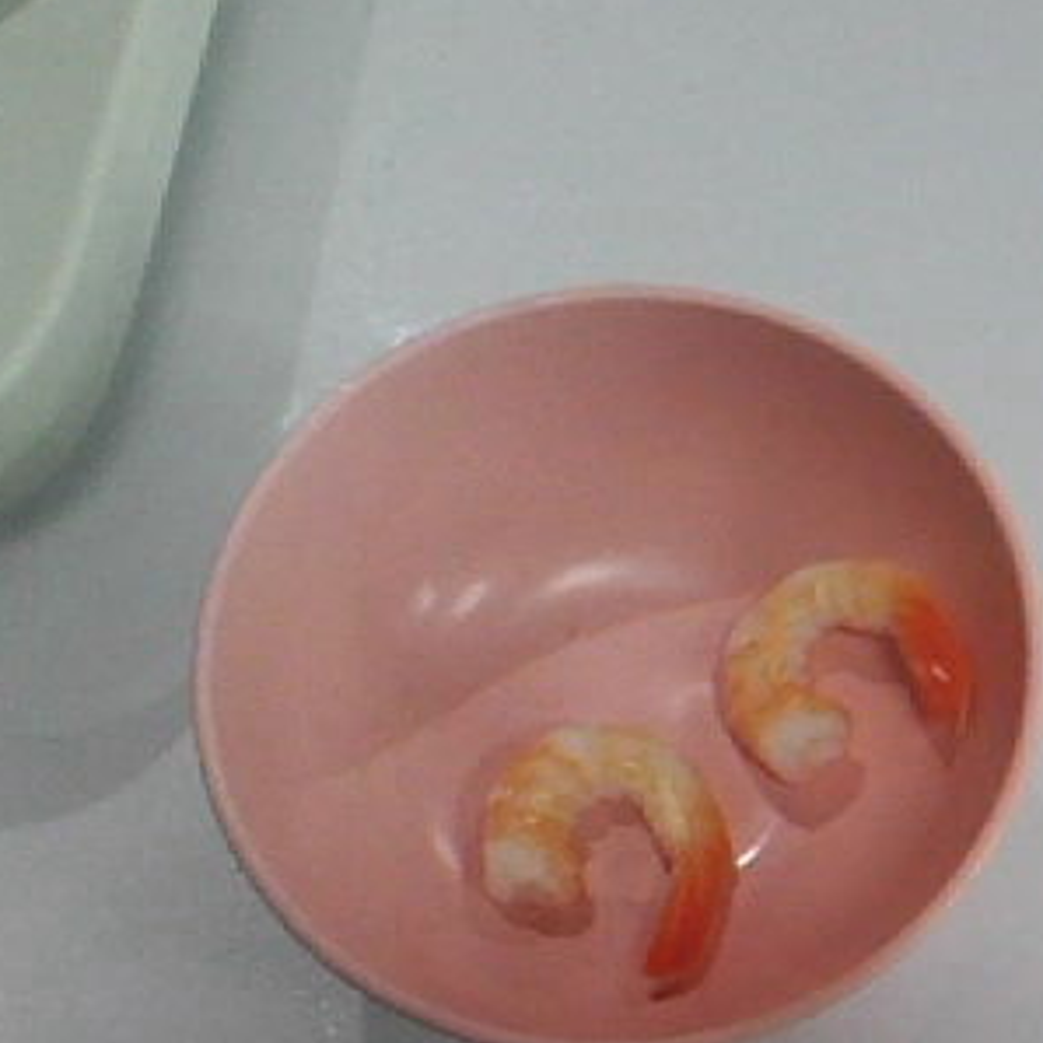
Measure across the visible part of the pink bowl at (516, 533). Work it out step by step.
Real size ≈ 13.4 cm
Opposite edges: (329, 961), (906, 385)
Apparent size = sqrt((906 - 329)^2 + (961 - 385)^2) = 815 px
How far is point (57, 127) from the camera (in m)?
0.314
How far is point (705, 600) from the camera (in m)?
0.333
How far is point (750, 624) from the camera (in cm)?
32.7
